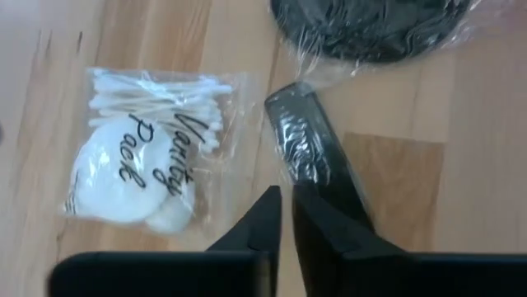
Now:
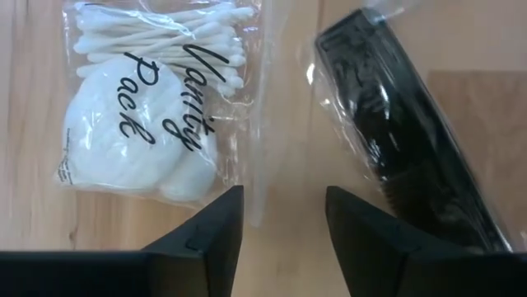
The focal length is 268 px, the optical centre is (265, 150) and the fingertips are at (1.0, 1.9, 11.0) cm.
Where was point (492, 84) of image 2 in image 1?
[388, 145]
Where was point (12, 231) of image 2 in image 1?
[10, 232]
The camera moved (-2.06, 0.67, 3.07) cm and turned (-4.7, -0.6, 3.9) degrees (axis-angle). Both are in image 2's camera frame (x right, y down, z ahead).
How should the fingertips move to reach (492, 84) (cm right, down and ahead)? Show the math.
Same point in image 1: (388, 145)
Lens distortion: small
With the camera's turn undone = (388, 145) rotated by (4.7, 0.6, -3.9) degrees = (391, 114)
Shift in x = 391 - 492 = -101 px
Pixels from centre = 391 - 265 = 126 px
Depth = (focal length × move right - pixels from centre × move ahead) / shift = (268 × (-2.06) - 126 × 3.07) / (-101) = (-552.08 - 386.82) / (-101) = -938.9 / (-101) = 9.3 cm
Right of the camera = (x - centre x) × depth / focal length = (492 - 265) × 9.3 / 268 = 7.9 cm
Down from the camera = (y - centre y) × depth / focal length = (84 - 150) × 9.3 / 268 = -2.3 cm
Offset = (right, down, depth) - fingertips = (7.9, -2.3, 9.3) - (1.0, 1.9, 11.0) = (6.9, -4.2, -1.7) cm
Would closing now pinch that exact spot? no
